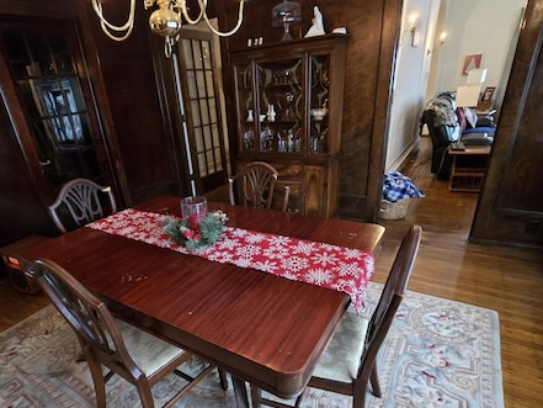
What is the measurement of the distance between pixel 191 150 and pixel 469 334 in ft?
11.5

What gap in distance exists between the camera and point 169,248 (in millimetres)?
1454

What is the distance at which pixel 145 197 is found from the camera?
375cm

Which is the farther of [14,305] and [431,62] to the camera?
[431,62]

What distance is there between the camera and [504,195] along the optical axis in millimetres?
2805

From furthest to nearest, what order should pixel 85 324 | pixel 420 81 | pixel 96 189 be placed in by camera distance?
pixel 420 81
pixel 96 189
pixel 85 324

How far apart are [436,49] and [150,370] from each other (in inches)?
329

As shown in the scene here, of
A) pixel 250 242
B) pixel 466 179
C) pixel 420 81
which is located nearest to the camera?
pixel 250 242

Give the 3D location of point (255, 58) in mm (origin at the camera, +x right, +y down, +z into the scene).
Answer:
(-171, -1264, 2966)

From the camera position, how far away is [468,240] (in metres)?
2.99

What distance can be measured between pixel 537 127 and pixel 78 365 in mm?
3488

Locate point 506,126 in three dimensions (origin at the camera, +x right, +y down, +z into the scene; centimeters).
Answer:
(172, -55, 266)

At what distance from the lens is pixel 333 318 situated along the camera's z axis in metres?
0.98

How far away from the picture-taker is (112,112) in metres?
3.28

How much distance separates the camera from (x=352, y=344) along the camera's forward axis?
1235mm

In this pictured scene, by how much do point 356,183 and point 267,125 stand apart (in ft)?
3.42

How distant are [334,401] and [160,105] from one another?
3.51m

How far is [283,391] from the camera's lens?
0.81 meters

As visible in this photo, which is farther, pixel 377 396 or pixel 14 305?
pixel 14 305

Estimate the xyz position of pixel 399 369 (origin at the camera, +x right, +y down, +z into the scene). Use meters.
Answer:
(0.65, 0.87, 1.66)

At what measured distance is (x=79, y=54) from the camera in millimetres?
3011

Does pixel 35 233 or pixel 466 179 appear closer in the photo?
pixel 35 233

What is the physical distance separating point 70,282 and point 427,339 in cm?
186
